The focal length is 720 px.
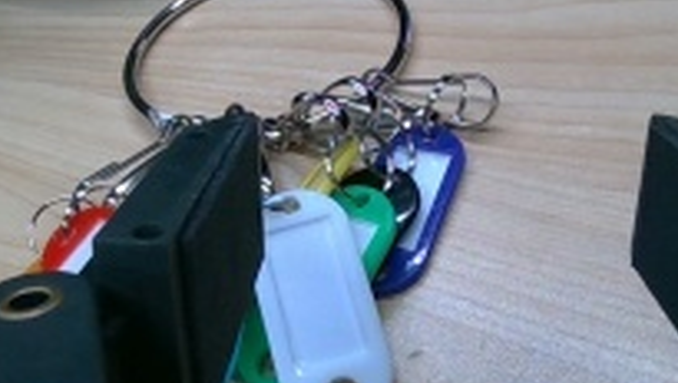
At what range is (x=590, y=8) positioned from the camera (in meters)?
0.202

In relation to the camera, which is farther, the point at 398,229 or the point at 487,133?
the point at 487,133

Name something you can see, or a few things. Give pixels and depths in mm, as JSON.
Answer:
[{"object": "tags", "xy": [332, 255], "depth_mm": 146}]

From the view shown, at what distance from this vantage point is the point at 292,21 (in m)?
0.225

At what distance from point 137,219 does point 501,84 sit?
0.133m

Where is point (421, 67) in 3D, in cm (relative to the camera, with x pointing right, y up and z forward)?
(2.4, 3.5, 20.0)

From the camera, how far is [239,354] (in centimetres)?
14.7

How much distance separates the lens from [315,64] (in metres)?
0.210

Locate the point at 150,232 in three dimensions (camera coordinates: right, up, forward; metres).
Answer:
(-0.019, -0.004, 0.077)

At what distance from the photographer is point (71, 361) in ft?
0.211

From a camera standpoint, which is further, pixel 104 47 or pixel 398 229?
pixel 104 47

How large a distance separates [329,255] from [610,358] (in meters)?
0.058

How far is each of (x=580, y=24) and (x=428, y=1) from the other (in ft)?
0.155

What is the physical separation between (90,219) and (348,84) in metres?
0.067

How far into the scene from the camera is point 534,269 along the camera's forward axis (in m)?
0.153

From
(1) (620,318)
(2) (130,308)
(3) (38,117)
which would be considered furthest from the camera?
(3) (38,117)

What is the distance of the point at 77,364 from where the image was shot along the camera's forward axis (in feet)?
0.209

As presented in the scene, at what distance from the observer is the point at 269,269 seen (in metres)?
0.145
